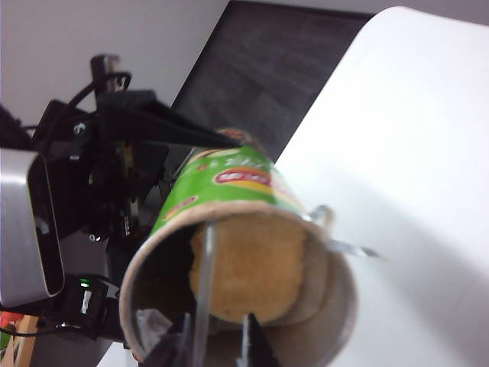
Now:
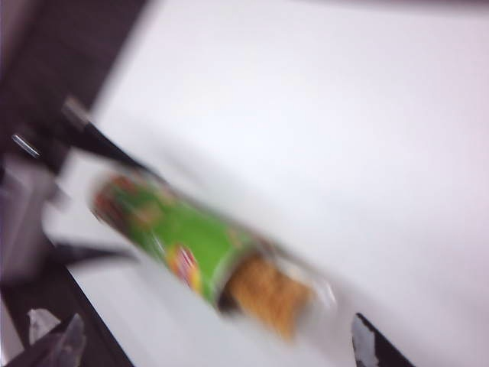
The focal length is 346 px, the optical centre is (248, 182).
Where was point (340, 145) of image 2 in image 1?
out of view
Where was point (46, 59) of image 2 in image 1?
[219, 92]
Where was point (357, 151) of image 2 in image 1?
out of view
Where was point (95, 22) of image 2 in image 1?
[264, 62]
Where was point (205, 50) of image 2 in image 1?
[406, 108]
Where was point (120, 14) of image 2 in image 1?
[287, 54]
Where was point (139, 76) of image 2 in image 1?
[325, 127]
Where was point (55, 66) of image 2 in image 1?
[225, 99]
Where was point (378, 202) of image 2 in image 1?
out of view
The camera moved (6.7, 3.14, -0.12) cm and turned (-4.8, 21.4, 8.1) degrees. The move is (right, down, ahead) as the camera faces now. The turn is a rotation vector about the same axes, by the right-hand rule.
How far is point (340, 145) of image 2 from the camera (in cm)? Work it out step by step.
In image 1: out of view, so can't triangulate
Estimated depth ≈ 32.0 cm
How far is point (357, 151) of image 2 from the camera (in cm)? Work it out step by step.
In image 1: out of view, so can't triangulate
Estimated depth ≈ 31.0 cm
